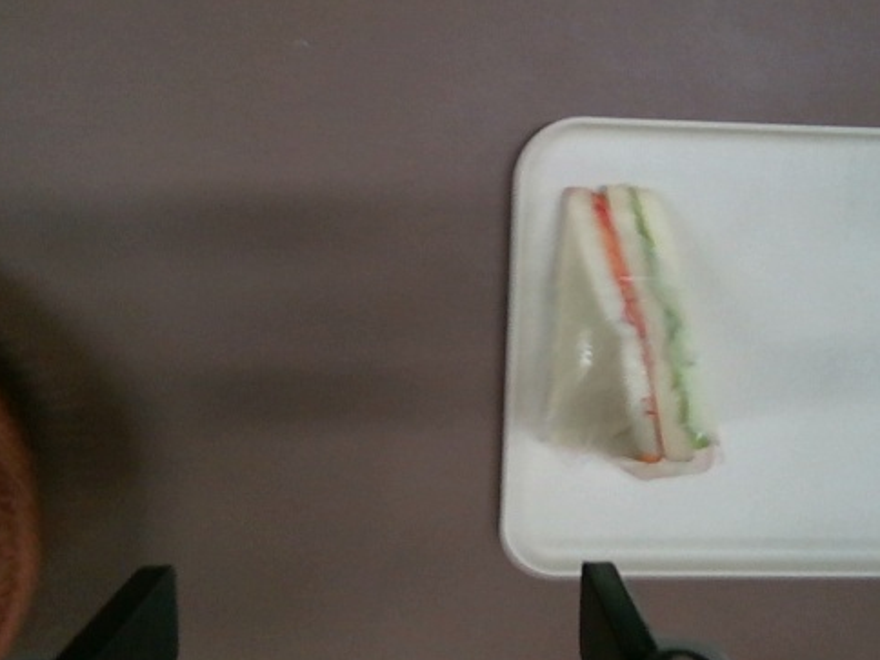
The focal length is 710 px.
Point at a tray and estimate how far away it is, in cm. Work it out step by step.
Pixel: (875, 451)
Edges: (778, 126), (778, 577)
Apparent size = 577 − 126 = 451 px
True size ≈ 27.1 cm
Distance = focal length × true size ÷ apparent size = 710 × 27.1 ÷ 451 = 42.7 cm
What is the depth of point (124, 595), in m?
0.125
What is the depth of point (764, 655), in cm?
44.6
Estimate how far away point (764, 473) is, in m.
0.418
